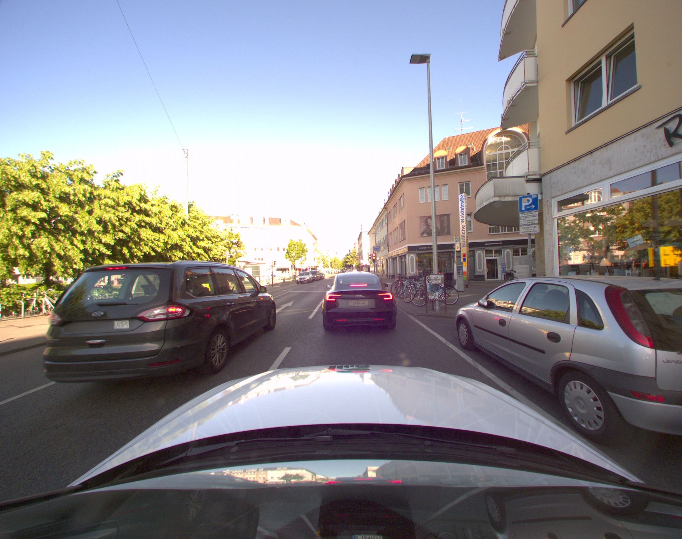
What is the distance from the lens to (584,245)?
8.23 meters

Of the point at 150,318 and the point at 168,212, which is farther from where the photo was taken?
the point at 168,212

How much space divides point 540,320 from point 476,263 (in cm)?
2463

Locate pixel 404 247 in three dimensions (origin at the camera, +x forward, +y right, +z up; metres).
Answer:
(28.85, 6.62, 2.31)

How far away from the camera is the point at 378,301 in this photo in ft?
19.2

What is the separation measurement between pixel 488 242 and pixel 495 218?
14092 mm

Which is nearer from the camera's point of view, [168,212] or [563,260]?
[563,260]

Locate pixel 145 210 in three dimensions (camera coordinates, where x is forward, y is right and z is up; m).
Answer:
(15.11, -11.84, 3.39)

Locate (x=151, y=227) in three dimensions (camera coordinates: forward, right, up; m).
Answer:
(15.78, -12.00, 2.45)

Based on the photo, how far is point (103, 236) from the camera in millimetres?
11953

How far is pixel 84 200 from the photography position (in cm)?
1174

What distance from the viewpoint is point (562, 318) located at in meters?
2.60

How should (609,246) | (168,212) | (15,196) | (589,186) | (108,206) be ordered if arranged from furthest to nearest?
(168,212) → (108,206) → (15,196) → (609,246) → (589,186)

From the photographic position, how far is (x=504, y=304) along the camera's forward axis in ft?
12.0

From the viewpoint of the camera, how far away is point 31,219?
389 inches

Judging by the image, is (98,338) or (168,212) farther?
(168,212)

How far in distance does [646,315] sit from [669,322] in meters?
0.23

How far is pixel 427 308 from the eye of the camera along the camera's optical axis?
354 inches

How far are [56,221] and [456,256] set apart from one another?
28.0m

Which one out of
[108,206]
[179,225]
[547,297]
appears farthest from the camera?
[179,225]

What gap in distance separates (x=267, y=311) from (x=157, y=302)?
3419 mm

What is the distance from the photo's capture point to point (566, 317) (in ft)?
8.37

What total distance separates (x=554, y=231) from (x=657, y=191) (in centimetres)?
279
